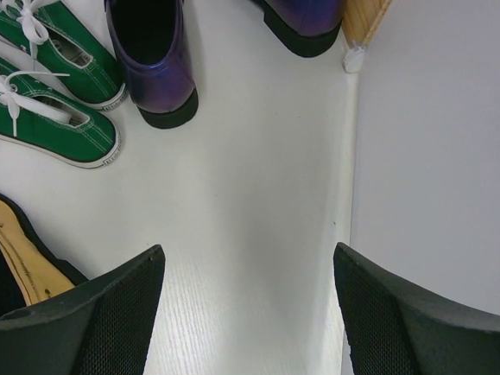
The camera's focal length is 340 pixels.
Q: Would a block dropped immediately to the image-right of the sneaker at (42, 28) crowd the space between the sneaker and the purple shoe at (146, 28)?
A: yes
Q: If a detector's box for the purple shoe landed squarely on the sneaker, is the box displaced to the right or left of where it belongs?
A: left
